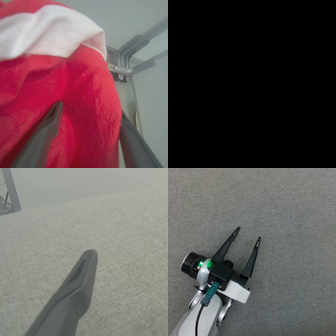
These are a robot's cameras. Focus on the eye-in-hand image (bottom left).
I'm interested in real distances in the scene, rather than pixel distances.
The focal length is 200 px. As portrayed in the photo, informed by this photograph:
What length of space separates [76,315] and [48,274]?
3.49 inches

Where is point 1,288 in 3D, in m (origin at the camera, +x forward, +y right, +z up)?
(0.161, -0.056, -0.025)

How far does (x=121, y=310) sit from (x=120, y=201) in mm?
199

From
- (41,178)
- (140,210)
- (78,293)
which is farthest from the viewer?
(41,178)

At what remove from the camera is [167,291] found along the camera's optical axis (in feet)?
0.436

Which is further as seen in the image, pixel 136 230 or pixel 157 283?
pixel 136 230

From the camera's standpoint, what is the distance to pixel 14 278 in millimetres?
168

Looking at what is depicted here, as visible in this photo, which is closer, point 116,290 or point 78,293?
point 78,293

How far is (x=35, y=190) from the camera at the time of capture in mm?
583

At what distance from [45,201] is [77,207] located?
0.346 m

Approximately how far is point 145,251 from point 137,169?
55.9 cm

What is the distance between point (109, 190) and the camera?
2.144ft

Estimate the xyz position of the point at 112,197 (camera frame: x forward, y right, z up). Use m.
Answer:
(0.316, 0.044, 0.088)

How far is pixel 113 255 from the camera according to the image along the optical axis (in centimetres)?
17.4

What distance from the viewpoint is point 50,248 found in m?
0.194

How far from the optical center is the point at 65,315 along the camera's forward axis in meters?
0.072

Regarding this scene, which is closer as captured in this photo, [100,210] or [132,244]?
[132,244]

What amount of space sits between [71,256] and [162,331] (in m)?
0.098

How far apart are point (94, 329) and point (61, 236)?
0.365 ft

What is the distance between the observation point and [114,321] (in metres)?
0.123

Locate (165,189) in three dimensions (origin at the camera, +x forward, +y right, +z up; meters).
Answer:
(0.316, 0.137, 0.109)

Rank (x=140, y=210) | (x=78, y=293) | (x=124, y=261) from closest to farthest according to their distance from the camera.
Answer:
(x=78, y=293) → (x=124, y=261) → (x=140, y=210)

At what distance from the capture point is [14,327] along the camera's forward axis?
13.2 centimetres
